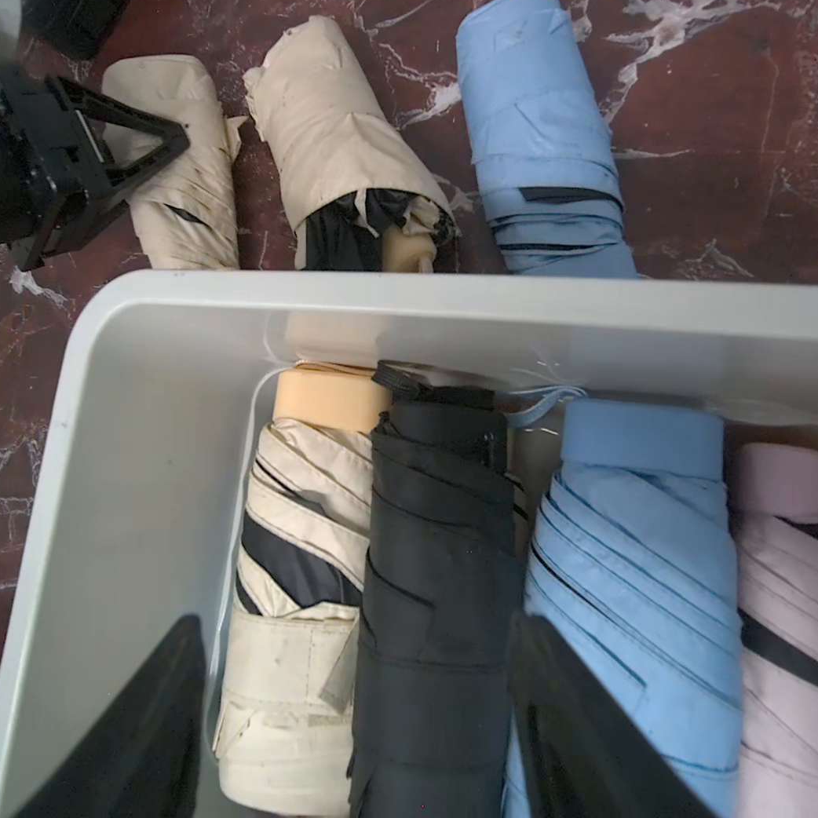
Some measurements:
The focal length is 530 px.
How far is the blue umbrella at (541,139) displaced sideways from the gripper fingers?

8.6 cm right

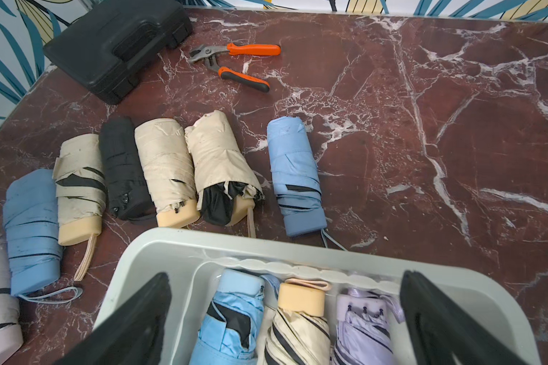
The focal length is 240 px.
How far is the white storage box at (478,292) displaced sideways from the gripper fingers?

12.7 cm right

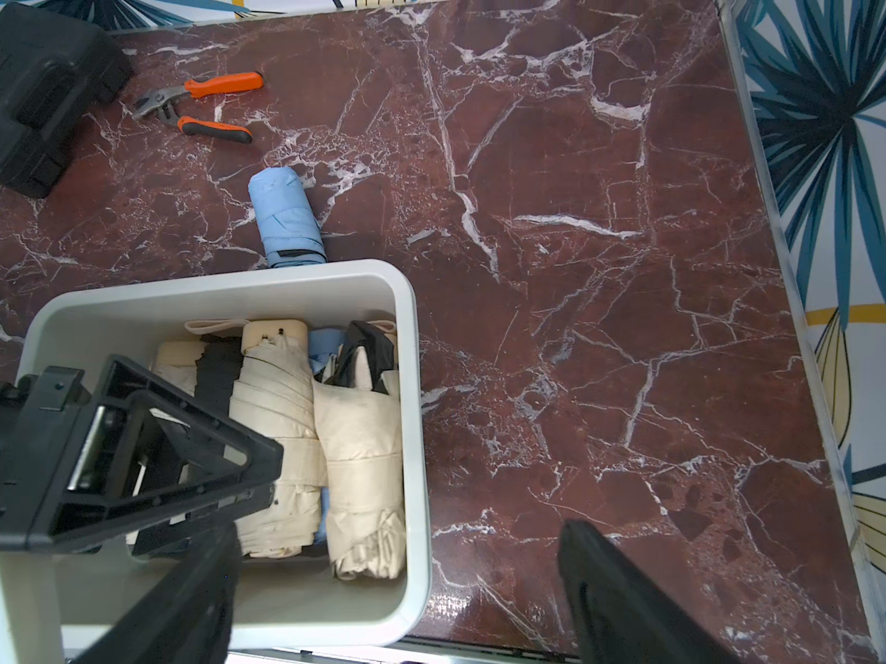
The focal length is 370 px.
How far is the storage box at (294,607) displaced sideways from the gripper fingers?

6.6 cm left

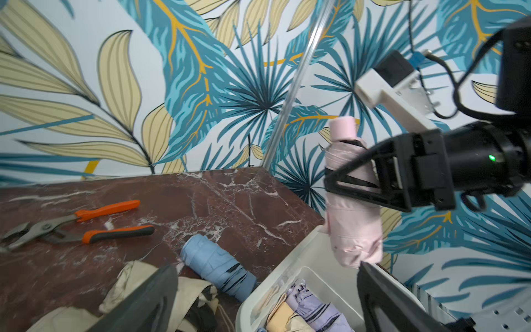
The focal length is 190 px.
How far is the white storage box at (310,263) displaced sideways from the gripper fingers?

10.6 cm right

